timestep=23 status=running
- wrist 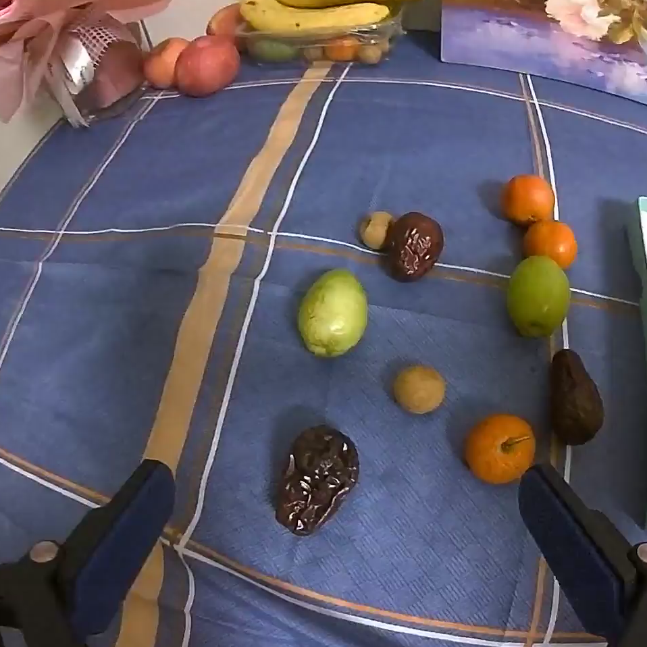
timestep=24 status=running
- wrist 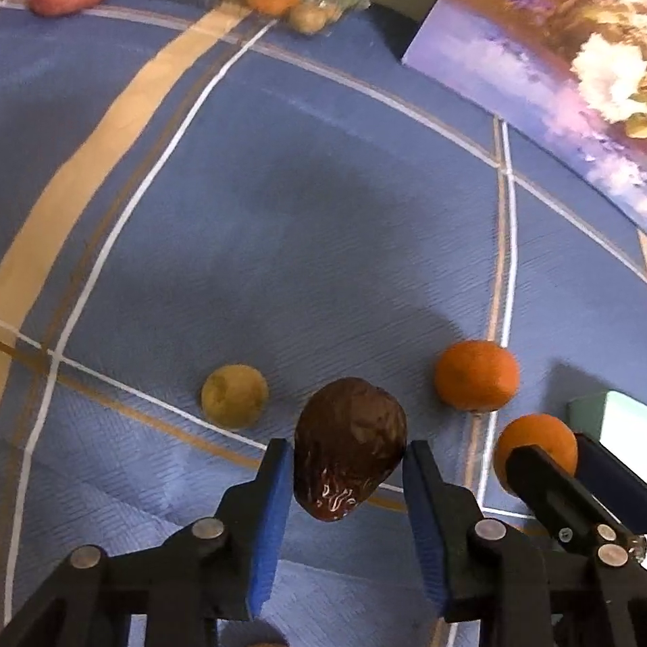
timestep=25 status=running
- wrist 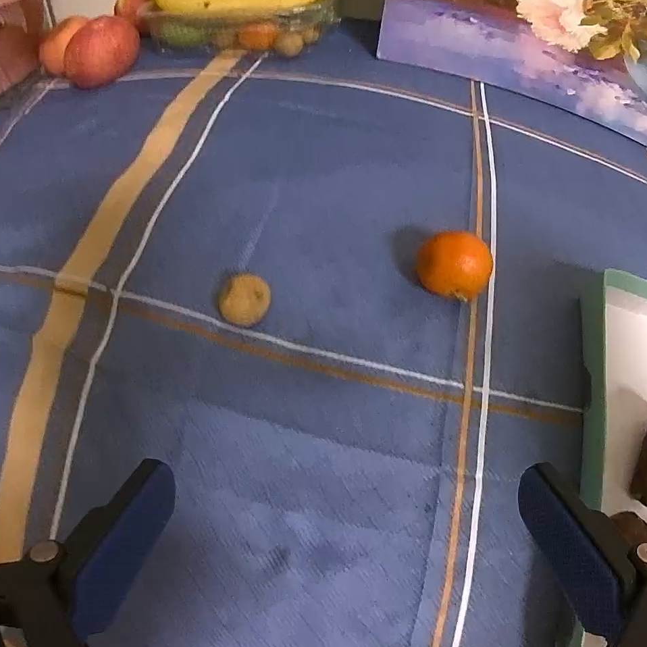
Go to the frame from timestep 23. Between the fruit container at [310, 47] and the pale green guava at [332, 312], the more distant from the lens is the fruit container.
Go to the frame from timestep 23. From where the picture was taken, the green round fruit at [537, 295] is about 210mm away.
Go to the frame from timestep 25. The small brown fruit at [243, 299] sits 191mm from the camera.
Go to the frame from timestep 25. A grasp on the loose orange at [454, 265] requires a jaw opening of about 39mm.
